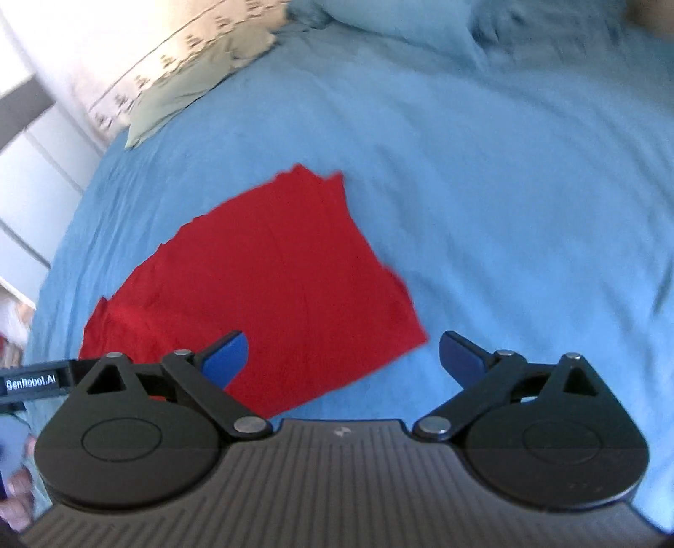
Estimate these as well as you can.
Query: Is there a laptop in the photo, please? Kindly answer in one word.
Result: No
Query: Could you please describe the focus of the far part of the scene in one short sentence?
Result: The far part of the scene looks soft and slightly blurry.
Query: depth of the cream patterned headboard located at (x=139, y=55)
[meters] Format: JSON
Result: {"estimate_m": 0.895}
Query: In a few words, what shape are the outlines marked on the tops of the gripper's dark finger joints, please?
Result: Round, like circles
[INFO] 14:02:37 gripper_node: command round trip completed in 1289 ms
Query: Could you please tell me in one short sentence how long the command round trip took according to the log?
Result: The command round trip took 1289 ms.
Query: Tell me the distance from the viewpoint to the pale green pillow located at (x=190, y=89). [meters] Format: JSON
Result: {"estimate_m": 0.826}
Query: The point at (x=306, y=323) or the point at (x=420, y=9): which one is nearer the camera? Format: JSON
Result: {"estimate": "point at (x=306, y=323)"}
